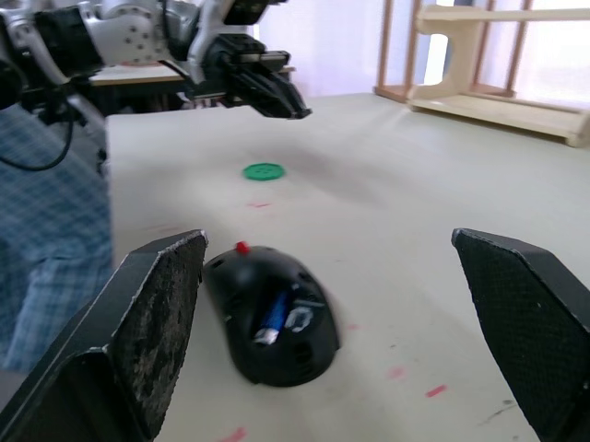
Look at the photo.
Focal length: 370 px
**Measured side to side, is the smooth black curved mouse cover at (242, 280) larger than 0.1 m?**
No

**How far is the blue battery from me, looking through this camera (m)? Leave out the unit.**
0.191

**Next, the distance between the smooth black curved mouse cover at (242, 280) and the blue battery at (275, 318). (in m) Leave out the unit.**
0.033

